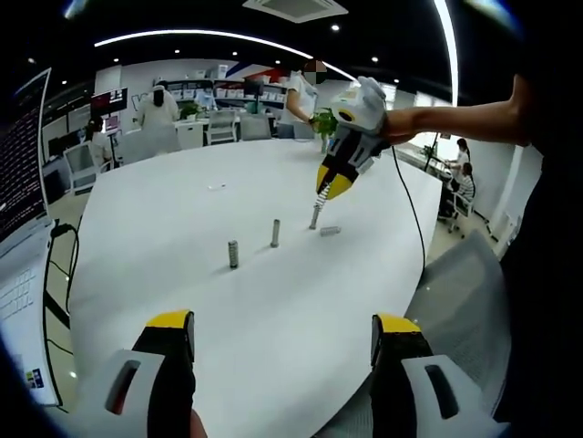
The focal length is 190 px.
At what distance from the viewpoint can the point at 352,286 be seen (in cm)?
31.4

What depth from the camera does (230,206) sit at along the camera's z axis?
47.9 cm

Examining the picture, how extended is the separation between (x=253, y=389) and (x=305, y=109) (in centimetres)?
187.9

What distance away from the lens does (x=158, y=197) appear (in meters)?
0.480

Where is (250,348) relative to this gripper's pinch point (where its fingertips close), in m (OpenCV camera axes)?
(-0.050, 0.095, 0.094)

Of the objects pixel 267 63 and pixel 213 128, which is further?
pixel 267 63

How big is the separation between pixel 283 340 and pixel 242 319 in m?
0.064

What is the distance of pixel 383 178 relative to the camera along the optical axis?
35.72 inches

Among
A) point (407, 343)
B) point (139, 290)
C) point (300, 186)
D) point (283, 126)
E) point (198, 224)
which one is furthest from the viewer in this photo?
point (283, 126)

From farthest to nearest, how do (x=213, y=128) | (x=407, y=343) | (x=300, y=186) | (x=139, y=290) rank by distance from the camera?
(x=213, y=128), (x=300, y=186), (x=139, y=290), (x=407, y=343)

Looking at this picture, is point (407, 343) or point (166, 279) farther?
point (166, 279)

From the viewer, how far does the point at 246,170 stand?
0.713 m

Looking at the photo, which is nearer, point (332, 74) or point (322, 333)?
point (322, 333)

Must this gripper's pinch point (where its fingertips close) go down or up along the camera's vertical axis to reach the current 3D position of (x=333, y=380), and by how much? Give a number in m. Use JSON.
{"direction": "down", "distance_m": 0.132}

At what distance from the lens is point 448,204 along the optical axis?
2.277m

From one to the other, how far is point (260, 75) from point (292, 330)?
686.5 cm

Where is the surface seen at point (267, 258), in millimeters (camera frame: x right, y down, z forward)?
(-35, 56, 348)

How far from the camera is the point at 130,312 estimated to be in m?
0.202

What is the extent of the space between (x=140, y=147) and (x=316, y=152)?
1.128 m

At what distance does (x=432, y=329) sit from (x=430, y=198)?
0.845 m

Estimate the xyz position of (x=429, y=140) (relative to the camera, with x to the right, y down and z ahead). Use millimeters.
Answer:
(3777, -2298, 3679)

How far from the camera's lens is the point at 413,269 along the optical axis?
1.191 feet

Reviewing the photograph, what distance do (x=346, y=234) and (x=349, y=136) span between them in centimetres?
23.6

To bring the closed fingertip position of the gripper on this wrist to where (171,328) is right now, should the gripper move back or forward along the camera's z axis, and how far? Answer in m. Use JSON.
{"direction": "back", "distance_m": 0.043}

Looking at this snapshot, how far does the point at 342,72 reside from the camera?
4.311 meters

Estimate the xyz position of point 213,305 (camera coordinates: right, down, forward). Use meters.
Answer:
(-0.107, 0.113, 0.253)

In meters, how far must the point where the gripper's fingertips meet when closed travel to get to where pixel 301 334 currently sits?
0.149
